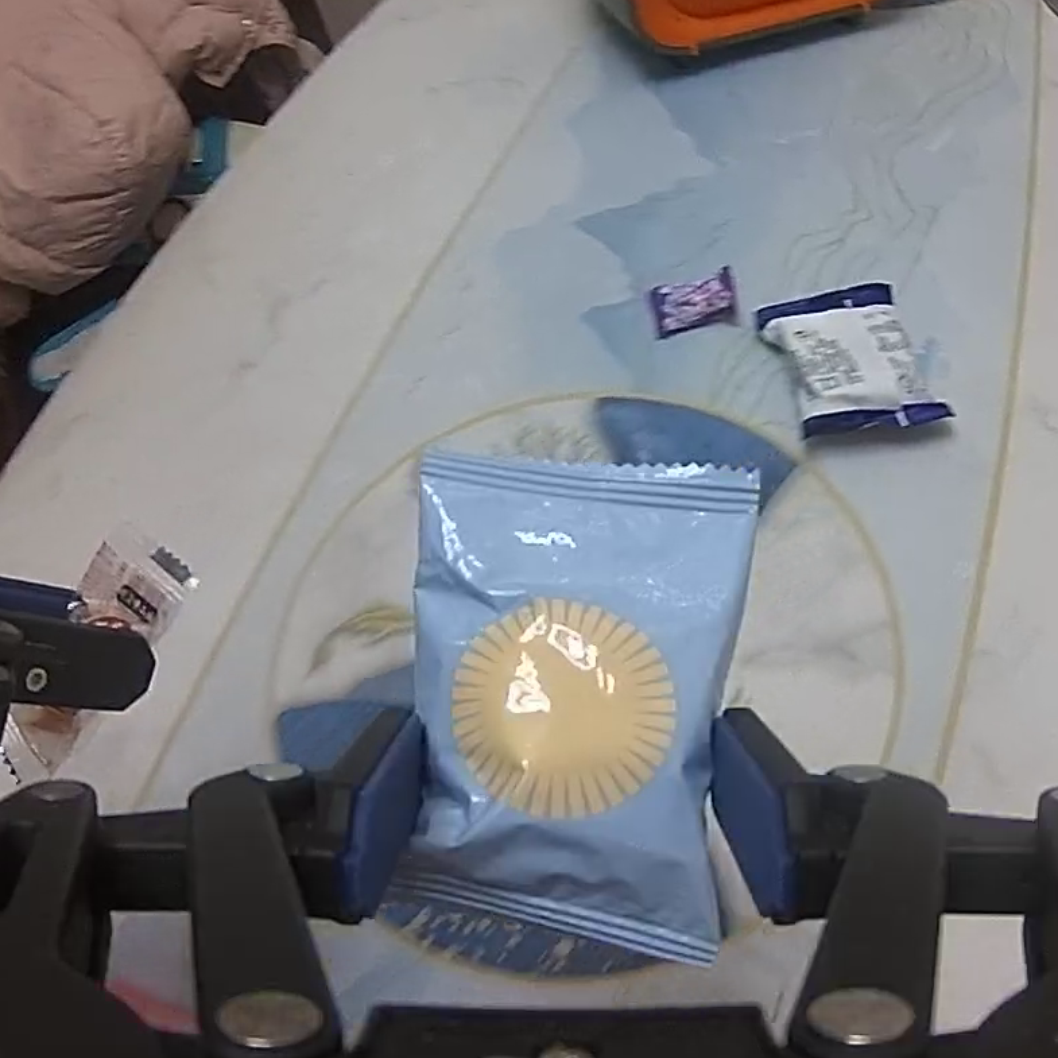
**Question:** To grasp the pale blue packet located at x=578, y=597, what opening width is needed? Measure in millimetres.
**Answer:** around 44 mm

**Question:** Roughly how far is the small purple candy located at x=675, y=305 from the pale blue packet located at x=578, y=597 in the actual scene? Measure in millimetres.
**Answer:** around 332 mm

